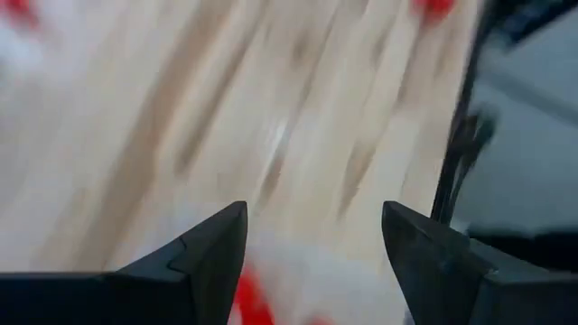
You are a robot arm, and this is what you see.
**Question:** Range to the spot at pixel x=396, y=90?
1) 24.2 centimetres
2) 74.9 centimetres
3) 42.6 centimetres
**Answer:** 3

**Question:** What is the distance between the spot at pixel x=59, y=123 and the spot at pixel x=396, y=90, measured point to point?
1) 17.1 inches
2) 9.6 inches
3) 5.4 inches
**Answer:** 1

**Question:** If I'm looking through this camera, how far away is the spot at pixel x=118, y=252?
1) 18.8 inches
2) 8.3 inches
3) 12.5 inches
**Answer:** 3

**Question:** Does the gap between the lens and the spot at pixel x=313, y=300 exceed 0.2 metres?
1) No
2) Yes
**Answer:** 2

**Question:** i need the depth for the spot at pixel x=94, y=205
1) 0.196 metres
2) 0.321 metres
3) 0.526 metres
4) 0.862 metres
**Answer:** 2

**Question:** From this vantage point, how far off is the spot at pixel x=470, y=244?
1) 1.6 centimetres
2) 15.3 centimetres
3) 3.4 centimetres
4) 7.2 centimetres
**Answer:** 4

